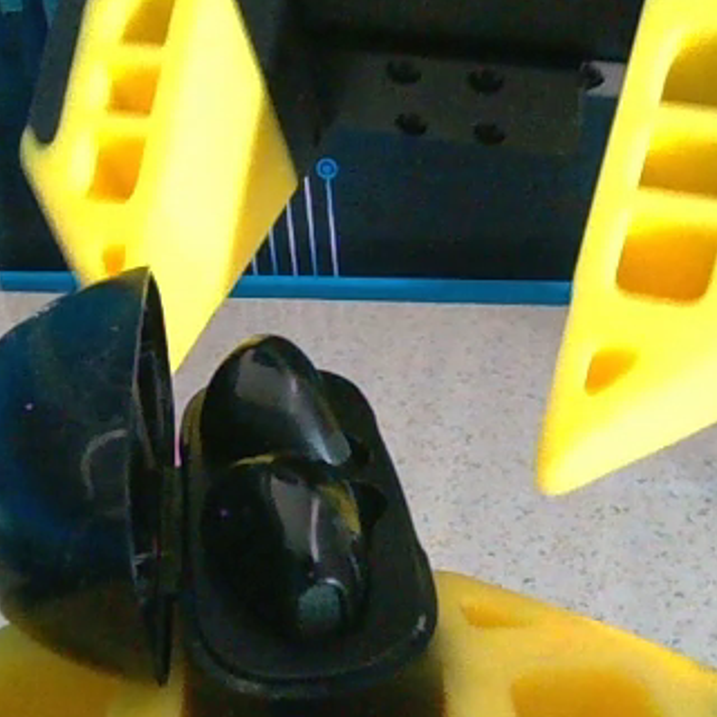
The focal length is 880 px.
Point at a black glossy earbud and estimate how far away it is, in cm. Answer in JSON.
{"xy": [283, 523], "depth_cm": 6.4}
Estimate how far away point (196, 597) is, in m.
0.066
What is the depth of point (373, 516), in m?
0.080
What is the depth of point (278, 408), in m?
0.084
